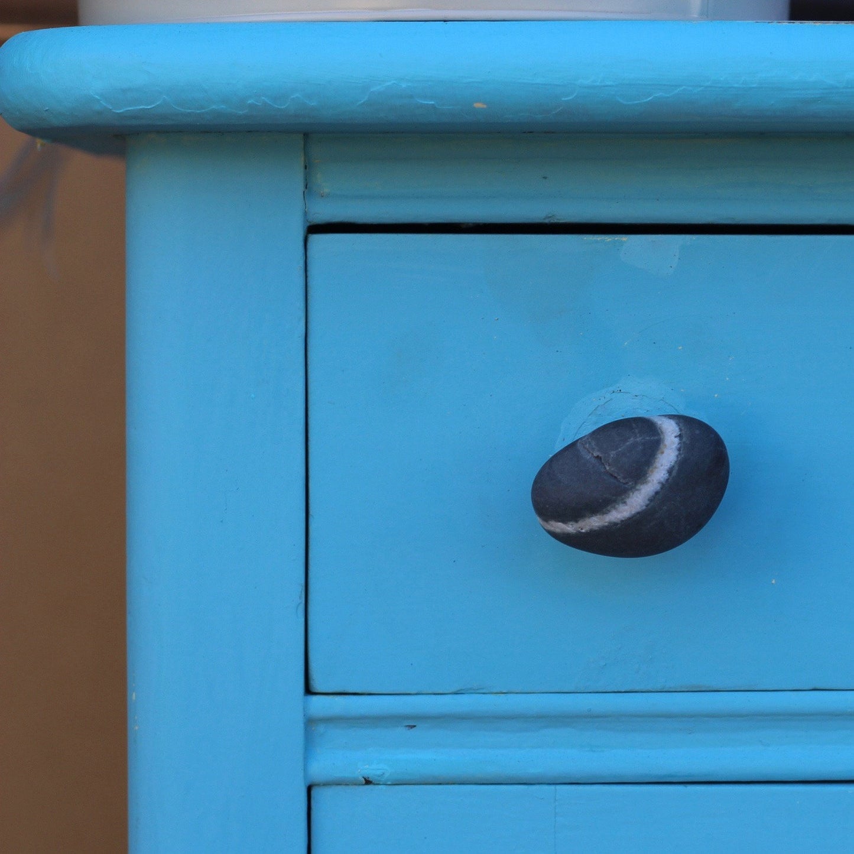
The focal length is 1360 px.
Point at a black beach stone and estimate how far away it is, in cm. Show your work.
Pixel: (633, 485)
Opposite edges: (536, 512), (727, 460)
Apparent size = √((727 − 536)² + (512 − 460)²) = 198 px
Real size ≈ 5.2 cm
Distance from the camera = focal length × real size ÷ apparent size = 1360 × 5.2 ÷ 198 = 35.7 cm
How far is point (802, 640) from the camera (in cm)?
38.9
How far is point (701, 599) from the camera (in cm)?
38.8
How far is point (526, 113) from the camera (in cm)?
34.9
